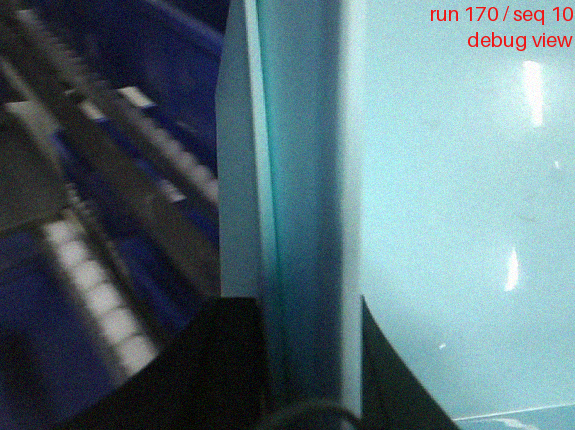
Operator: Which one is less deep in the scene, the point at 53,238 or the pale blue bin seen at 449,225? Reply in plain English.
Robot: Of the point at 53,238 and the pale blue bin seen at 449,225, nearest the camera position is the pale blue bin seen at 449,225.
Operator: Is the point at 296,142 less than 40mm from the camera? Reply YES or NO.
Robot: NO
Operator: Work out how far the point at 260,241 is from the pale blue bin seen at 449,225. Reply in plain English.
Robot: Taking depth into account, the point at 260,241 and the pale blue bin seen at 449,225 are 104mm apart.
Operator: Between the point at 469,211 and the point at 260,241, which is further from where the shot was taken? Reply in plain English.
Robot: Between the point at 260,241 and the point at 469,211, the object deeper in the scene is the point at 469,211.
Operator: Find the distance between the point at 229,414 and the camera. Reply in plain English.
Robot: The point at 229,414 appears at a camera distance of 70mm.
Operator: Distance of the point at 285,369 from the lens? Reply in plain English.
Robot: From the viewpoint of this photo, the point at 285,369 is 96mm away.
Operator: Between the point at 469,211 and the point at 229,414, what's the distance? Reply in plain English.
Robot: The distance of the point at 469,211 from the point at 229,414 is about 142mm.
